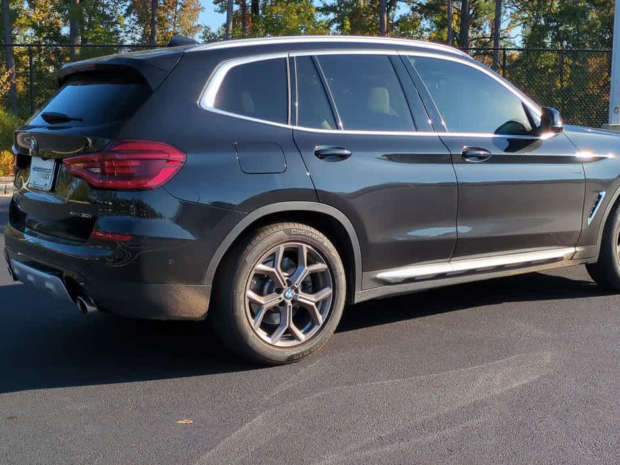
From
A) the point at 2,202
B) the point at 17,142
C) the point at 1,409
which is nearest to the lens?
the point at 1,409

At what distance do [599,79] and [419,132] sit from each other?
22.9 metres

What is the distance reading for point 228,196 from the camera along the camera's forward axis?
4656 mm

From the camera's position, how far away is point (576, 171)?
615 centimetres

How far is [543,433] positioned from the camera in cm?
398

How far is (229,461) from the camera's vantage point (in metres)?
3.74

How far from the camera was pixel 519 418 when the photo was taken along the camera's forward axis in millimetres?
4171

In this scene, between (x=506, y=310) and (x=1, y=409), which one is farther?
(x=506, y=310)

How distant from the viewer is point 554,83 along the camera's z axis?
85.1 feet

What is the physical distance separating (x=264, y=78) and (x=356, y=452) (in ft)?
7.32

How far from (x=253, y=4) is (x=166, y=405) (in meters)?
43.9

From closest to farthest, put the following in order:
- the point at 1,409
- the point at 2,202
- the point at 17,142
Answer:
the point at 1,409 < the point at 17,142 < the point at 2,202

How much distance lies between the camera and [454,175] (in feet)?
18.1

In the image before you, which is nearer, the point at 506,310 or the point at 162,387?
the point at 162,387

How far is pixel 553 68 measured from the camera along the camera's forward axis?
26.2 m

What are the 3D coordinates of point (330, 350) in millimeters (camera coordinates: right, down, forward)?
(123, 714, 5331)

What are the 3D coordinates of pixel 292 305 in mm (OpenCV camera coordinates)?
(-98, 416, 5010)

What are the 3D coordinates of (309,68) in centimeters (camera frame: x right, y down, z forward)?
(-1, -97, 518)

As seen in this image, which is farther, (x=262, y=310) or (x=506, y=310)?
(x=506, y=310)

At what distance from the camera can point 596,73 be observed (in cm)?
2646

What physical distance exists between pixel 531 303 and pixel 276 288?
93.0 inches

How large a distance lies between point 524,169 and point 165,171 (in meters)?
2.57

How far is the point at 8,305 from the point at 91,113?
2.33 m
